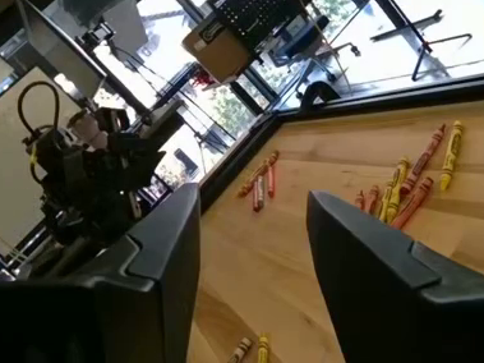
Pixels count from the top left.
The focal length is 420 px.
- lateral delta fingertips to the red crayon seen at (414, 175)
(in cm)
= 17.4 right
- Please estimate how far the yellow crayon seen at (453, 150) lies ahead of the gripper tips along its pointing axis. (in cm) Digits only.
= 26.5
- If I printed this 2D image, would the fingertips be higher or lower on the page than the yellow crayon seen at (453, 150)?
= lower
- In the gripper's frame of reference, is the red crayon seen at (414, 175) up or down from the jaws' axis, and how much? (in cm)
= 12.6 down
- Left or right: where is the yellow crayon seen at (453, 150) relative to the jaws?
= right
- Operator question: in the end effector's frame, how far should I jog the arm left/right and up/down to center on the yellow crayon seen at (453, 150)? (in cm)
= 20.6 right / 9.7 down
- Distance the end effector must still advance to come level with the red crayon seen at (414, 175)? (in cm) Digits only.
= 26.9
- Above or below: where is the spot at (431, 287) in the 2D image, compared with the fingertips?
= below
